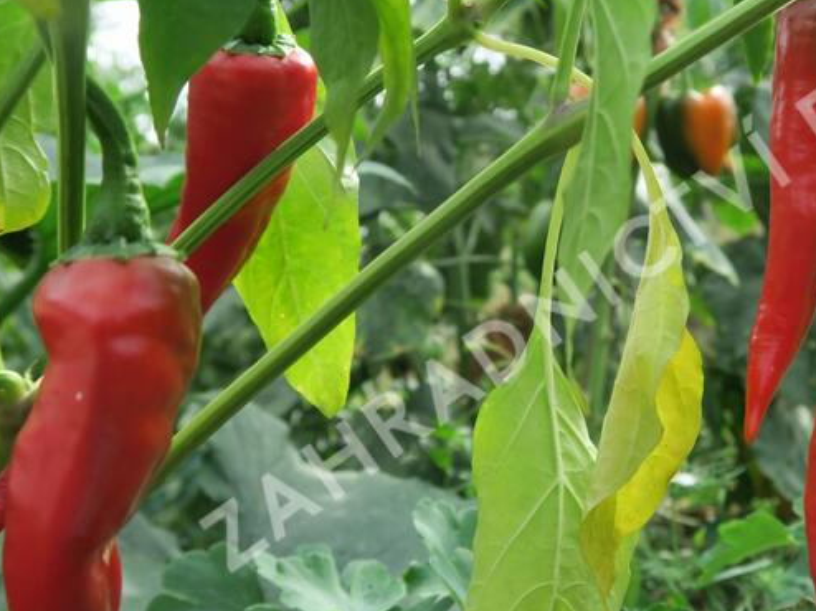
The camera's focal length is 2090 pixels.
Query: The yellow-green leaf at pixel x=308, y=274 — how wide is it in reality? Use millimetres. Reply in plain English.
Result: Edge to edge, the yellow-green leaf at pixel x=308, y=274 spans 24 millimetres.
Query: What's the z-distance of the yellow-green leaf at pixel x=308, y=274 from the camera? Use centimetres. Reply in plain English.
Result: Along the camera's viewing axis, the yellow-green leaf at pixel x=308, y=274 is 44.8 centimetres out.
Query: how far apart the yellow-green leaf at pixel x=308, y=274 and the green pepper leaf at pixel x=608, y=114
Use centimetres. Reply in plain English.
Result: The actual distance between the yellow-green leaf at pixel x=308, y=274 and the green pepper leaf at pixel x=608, y=114 is close to 13.2 centimetres.
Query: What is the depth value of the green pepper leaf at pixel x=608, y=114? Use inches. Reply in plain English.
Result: From where the picture was taken, the green pepper leaf at pixel x=608, y=114 is about 13.2 inches away.
